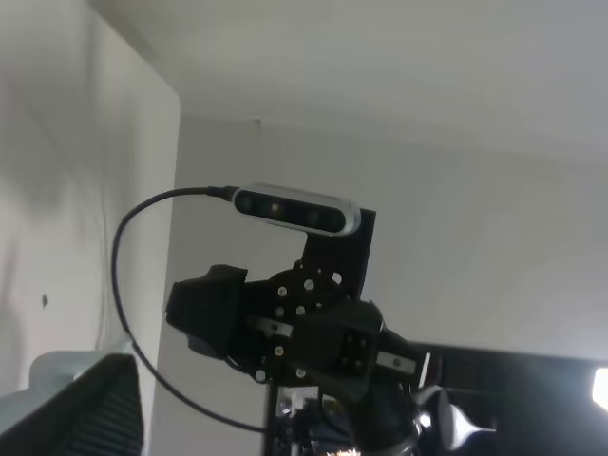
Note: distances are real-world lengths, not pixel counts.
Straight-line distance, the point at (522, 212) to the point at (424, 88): 0.415 m.
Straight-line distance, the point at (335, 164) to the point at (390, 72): 0.334 m.
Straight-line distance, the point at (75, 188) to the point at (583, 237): 0.865 m.
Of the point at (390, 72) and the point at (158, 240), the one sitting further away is the point at (158, 240).
